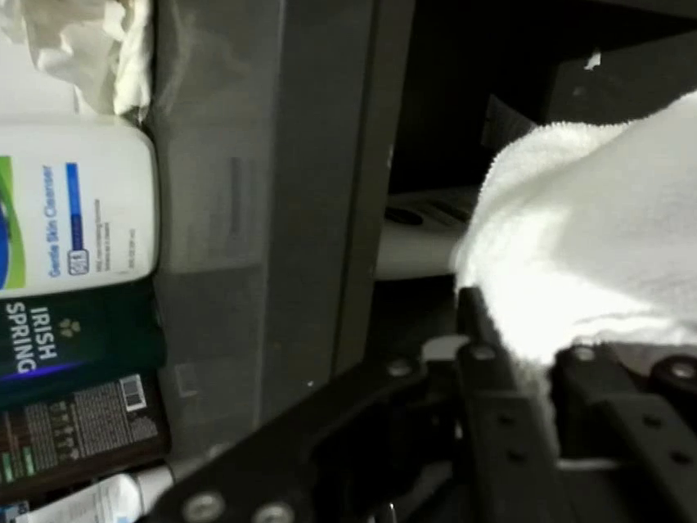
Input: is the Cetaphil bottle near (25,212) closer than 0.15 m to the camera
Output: No
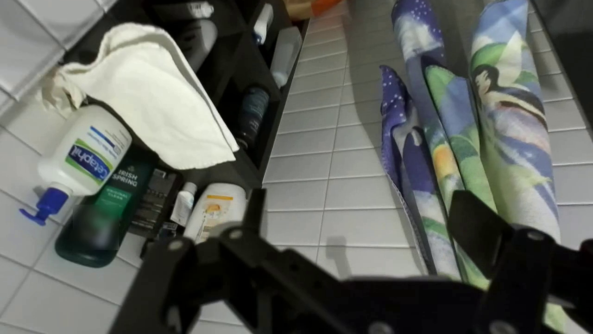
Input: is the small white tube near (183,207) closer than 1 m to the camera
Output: Yes
